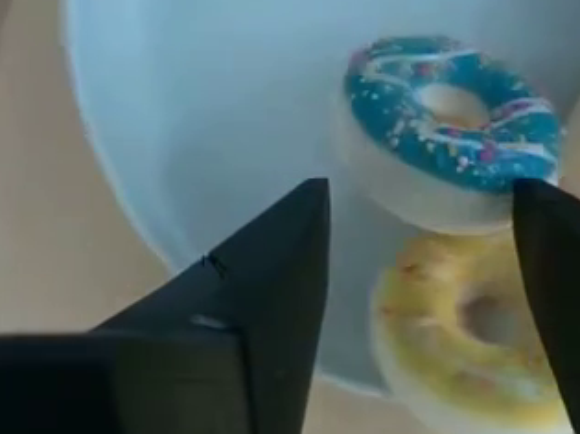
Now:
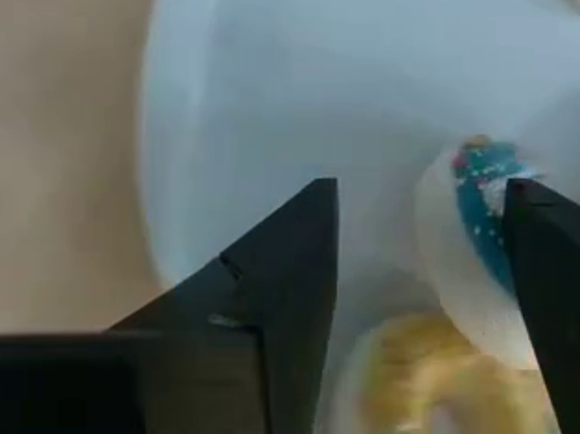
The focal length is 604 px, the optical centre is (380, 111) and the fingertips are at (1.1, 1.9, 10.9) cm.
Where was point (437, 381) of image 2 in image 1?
[454, 274]
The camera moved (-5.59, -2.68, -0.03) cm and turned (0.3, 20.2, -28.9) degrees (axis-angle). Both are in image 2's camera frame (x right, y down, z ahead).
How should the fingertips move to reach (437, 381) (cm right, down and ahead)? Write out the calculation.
Same point in image 1: (454, 274)
Lens distortion: small
Without the rotation = (454, 274) rotated by (-0.3, -20.2, 28.9) degrees = (153, 246)
Disparity in x = 153 − 437 = -284 px
Pixels from centre = 153 − 380 = -227 px
Depth = (focal length × move right − pixels from centre × move ahead) / disparity = (604 × (-5.59) − (-227) × (-0.03)) / (-284) = (-3376.36 − 6.81) / (-284) = -3383.17 / (-284) = 11.9 cm
Right of the camera = (x − centre x) × depth / focal length = (437 − 380) × 11.9 / 604 = 1.1 cm
Down from the camera = (y − centre y) × depth / focal length = (381 − 111) × 11.9 / 604 = 5.3 cm
Offset = (right, down, depth) − fingertips = (1.1, 5.3, 11.9) − (1.1, 1.9, 10.9) = (0.0, 3.4, 1.0) cm
Is that point where the fingertips would close? no
